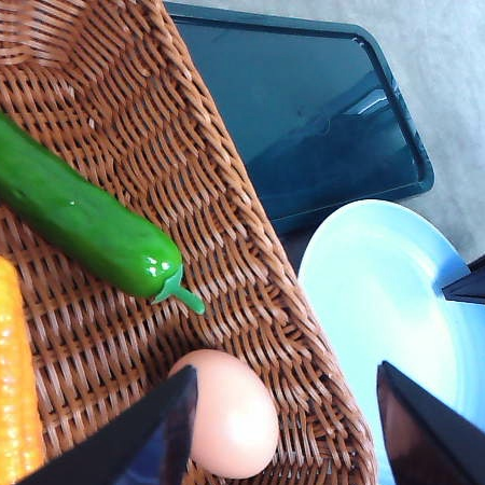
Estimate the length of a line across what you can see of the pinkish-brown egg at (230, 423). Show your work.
Actual span ~ 5.6 cm
Edges: (212, 351), (244, 477)
Span in pixels = sqrt((244 - 212)**2 + (477 - 351)**2) = 130 px
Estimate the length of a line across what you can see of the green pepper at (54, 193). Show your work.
Actual span ~ 3.0 cm
Edges: (29, 224), (74, 170)
Span in pixels = sqrt((74 - 29)**2 + (224 - 170)**2) = 70 px
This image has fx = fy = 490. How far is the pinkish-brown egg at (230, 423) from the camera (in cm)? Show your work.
Depth = focal length * actual span / span in pixels = 490 * 5.6 / 130 = 21.1 cm
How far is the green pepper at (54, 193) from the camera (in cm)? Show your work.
Depth = focal length * actual span / span in pixels = 490 * 3.0 / 70 = 21.0 cm
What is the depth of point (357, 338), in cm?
33.3
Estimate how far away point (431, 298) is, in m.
0.398
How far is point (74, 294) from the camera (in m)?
0.223
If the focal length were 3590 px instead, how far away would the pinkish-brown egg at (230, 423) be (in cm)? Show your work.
Depth = focal length * actual span / span in pixels = 3590 * 5.6 / 130 = 154.6 cm
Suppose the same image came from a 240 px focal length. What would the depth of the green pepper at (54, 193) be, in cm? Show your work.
Depth = focal length * actual span / span in pixels = 240 * 3.0 / 70 = 10.3 cm
